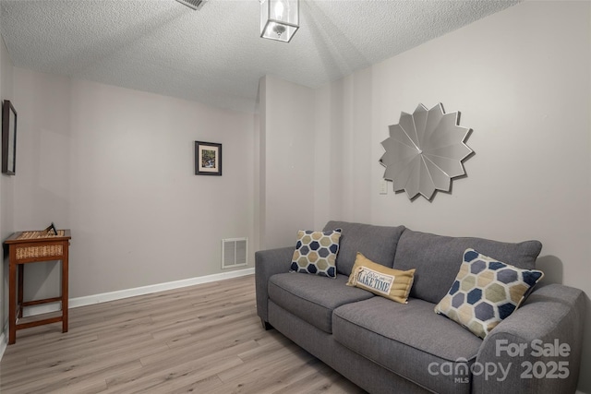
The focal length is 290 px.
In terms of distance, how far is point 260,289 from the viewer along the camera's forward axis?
2.53m

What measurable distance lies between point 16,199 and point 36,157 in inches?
17.4

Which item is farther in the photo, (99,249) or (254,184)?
(254,184)

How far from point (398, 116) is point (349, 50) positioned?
0.73 metres

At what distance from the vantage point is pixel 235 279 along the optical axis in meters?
4.05

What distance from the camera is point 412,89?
253 centimetres

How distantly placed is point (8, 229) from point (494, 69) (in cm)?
409

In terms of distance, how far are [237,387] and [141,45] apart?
2.68 m

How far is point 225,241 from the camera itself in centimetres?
405

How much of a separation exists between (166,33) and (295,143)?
1.61 meters

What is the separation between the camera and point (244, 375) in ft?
6.28

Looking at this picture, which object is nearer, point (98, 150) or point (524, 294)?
point (524, 294)

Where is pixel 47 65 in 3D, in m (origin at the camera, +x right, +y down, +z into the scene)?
(-2.34, -1.24, 2.74)

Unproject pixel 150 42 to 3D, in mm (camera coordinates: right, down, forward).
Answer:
(-1191, -1263, 2379)

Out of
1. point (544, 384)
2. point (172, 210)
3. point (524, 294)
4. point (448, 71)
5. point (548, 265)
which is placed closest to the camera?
point (544, 384)

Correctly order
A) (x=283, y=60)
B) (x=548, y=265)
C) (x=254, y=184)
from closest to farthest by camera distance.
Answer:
(x=548, y=265) < (x=283, y=60) < (x=254, y=184)

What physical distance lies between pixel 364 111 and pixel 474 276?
190cm

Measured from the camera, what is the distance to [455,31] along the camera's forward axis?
2.24 metres

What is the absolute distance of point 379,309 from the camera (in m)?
1.73

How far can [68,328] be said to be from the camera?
2.56m

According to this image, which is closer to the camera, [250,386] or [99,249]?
[250,386]

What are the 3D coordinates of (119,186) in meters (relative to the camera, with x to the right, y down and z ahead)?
(-2.00, -0.12, 3.30)

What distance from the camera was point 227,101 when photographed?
379cm
